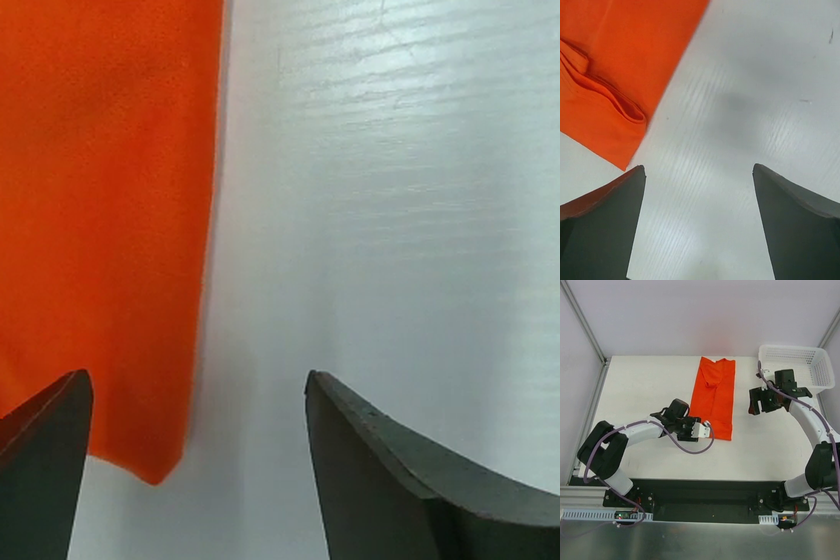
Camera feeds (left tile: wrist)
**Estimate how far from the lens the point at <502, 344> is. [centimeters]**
16.6

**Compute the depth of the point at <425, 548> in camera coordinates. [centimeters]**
7.2

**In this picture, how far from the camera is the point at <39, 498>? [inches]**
3.9

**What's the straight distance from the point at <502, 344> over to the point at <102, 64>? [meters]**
0.128

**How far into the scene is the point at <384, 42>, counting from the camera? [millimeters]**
157

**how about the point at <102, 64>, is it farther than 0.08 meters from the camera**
Yes.

